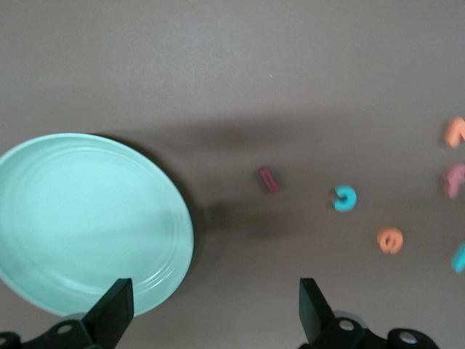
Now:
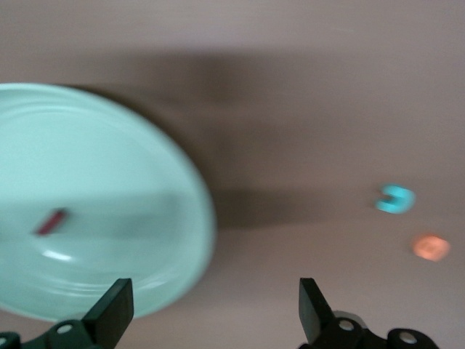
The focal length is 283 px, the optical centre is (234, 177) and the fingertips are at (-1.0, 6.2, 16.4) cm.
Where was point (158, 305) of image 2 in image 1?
[156, 303]
